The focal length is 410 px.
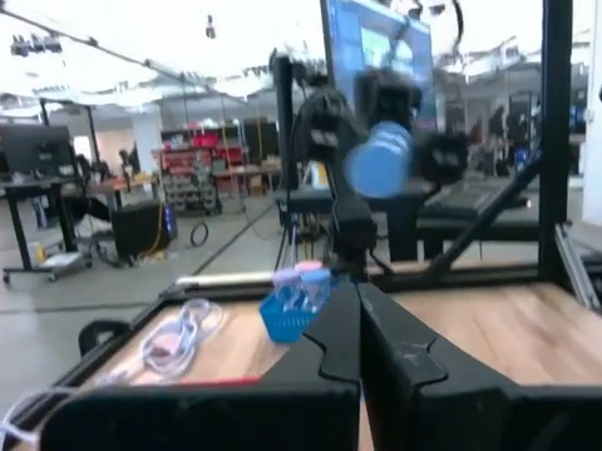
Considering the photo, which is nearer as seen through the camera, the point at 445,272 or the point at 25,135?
the point at 445,272

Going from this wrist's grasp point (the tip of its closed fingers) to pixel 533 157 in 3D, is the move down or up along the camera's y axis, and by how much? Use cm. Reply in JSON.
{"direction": "up", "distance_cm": 14.0}

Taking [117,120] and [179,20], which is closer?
[179,20]

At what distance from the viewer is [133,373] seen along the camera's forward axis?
554 millimetres

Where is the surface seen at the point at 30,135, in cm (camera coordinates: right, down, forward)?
(-229.4, -76.3, 356.6)

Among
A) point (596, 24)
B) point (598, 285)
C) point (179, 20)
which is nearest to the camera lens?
point (598, 285)

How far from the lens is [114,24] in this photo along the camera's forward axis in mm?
4566

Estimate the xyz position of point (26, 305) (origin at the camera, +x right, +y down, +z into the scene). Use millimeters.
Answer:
(-2156, 630, 3294)

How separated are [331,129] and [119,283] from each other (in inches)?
140.76

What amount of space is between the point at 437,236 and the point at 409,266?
21.4cm

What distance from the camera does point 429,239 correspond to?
3.391 feet

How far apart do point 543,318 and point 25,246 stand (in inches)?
175.14

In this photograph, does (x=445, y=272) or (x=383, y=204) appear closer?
(x=445, y=272)

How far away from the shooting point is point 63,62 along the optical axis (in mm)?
4810

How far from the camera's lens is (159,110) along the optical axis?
503.0 centimetres

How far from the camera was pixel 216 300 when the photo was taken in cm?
77.9

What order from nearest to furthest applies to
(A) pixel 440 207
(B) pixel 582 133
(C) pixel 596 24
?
(A) pixel 440 207
(C) pixel 596 24
(B) pixel 582 133

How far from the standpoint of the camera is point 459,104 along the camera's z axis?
4.450 m

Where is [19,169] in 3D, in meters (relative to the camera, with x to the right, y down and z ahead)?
(-2.357, -0.467, 3.519)

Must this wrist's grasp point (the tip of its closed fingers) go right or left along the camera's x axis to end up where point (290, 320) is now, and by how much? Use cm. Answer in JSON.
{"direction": "left", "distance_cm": 3.1}

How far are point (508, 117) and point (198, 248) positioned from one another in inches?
145.06

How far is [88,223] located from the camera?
15.090ft

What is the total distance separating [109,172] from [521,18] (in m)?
4.860

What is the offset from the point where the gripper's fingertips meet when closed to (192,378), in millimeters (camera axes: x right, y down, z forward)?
(-155, 178, 419)

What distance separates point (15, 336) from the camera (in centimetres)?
273.5

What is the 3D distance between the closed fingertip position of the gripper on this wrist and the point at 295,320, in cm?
48.9

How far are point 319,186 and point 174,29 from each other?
434.9 centimetres
